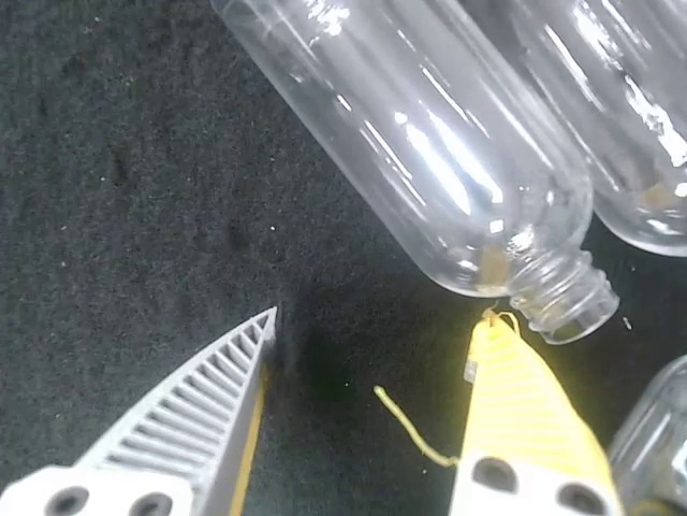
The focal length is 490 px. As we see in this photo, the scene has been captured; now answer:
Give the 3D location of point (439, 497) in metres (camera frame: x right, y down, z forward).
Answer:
(0.029, 0.065, 0.130)

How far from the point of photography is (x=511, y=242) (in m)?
0.112

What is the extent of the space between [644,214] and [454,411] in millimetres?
71

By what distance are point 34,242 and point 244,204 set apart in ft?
0.209

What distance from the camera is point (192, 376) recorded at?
96mm

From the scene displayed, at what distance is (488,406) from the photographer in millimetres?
94

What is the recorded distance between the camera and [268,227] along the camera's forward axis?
0.139m

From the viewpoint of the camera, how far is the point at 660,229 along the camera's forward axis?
125 millimetres

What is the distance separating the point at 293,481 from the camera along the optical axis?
0.133 meters

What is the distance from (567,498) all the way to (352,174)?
0.297ft

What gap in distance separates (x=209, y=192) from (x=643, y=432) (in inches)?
5.14

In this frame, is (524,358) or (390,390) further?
(390,390)

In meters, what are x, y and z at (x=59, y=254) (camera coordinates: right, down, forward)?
(-0.080, 0.000, 0.144)

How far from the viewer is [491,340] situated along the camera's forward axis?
0.369 ft

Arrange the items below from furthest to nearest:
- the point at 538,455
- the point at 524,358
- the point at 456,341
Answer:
the point at 456,341
the point at 524,358
the point at 538,455

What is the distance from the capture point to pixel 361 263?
0.136 m

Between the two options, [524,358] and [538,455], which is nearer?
[538,455]

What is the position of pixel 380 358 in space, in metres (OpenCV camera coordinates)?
(0.014, 0.029, 0.134)

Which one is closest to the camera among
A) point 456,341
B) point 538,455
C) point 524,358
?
point 538,455

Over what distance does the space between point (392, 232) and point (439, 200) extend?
0.85 inches

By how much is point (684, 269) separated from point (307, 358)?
0.104m

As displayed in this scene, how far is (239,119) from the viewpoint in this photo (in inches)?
5.59

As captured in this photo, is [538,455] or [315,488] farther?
[315,488]
